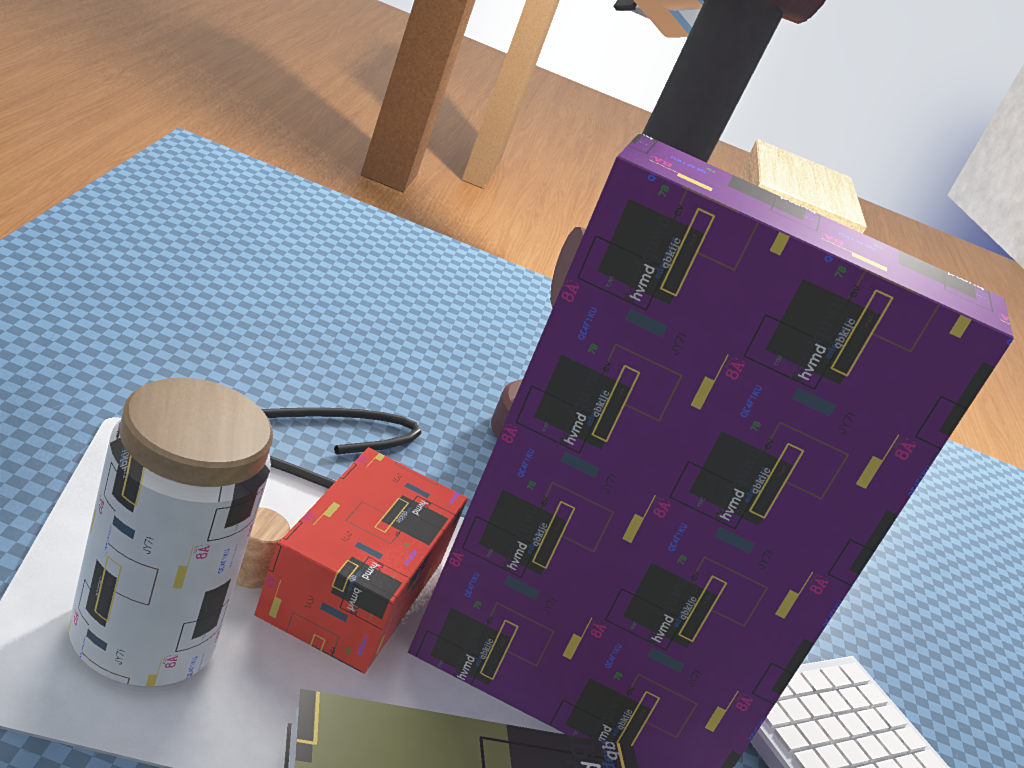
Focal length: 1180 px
Depth to the jar @ (169, 530), please.
a: 1061 millimeters
b: 552 millimeters
c: 2041 millimeters
d: 287 millimeters
b: 552 millimeters
How far is pixel (93, 586) to pixel (388, 275)?
a: 572 millimeters
b: 346 millimeters
a: 572 millimeters
Which of these is closer to the viewer: pixel (93, 586) or pixel (388, 275)?
a: pixel (93, 586)
b: pixel (388, 275)
a: pixel (93, 586)
What distance separates the box @ (360, 559) from the camera?
a: 174 millimeters
b: 89 millimeters
c: 340 millimeters
d: 665 millimeters
d: 665 millimeters
does pixel (478, 643) sit further than 500 millimeters away from the lens
a: Yes
b: No
a: Yes
Compare pixel (207, 645) with pixel (35, 141): which one is closer to the camera?
a: pixel (35, 141)
b: pixel (207, 645)
b: pixel (207, 645)
Could you estimate how far pixel (674, 278) is from the camera?
a: 557 millimeters
b: 323 millimeters
c: 962 millimeters
a: 557 millimeters
